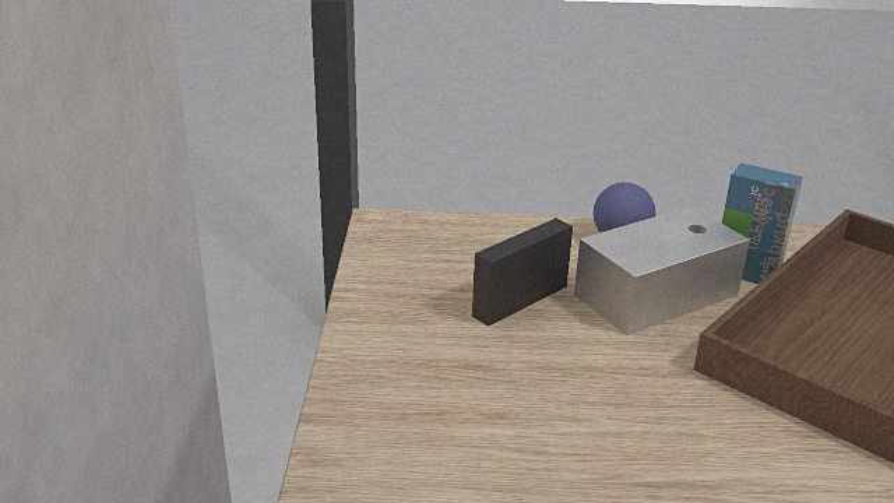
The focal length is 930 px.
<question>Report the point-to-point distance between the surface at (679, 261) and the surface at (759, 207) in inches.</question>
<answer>4.7 inches</answer>
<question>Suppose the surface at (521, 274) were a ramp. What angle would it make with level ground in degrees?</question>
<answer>90°</answer>
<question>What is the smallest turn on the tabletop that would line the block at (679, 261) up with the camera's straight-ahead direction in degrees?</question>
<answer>58°</answer>
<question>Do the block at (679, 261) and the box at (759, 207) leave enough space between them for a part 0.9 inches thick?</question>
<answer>no</answer>
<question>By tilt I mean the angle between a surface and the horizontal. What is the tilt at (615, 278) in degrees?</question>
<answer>90°</answer>
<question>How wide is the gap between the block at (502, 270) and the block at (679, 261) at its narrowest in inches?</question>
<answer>0.6 inches</answer>
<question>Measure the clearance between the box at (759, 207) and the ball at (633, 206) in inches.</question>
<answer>2.9 inches</answer>
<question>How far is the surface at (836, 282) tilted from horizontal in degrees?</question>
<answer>0°</answer>
